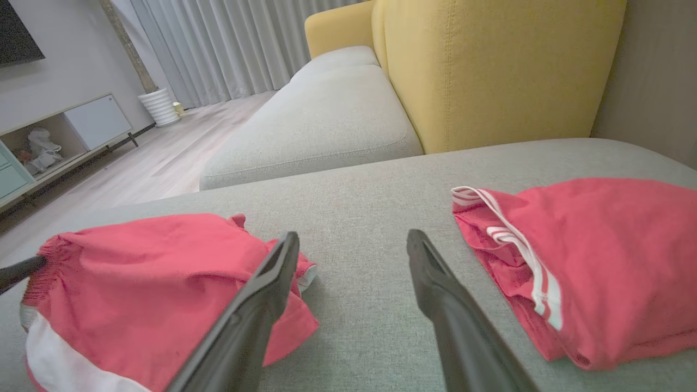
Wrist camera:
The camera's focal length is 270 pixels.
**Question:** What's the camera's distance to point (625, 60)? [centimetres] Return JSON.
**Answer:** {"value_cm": 41.8}

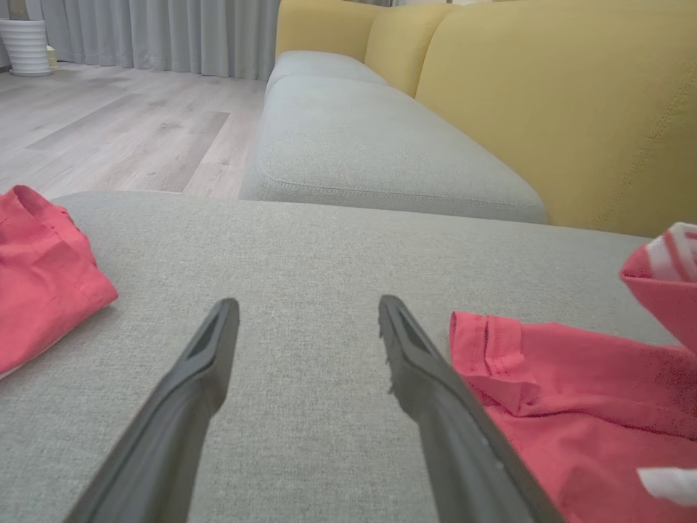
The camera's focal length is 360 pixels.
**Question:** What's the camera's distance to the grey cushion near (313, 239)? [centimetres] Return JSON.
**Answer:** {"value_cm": 34.9}

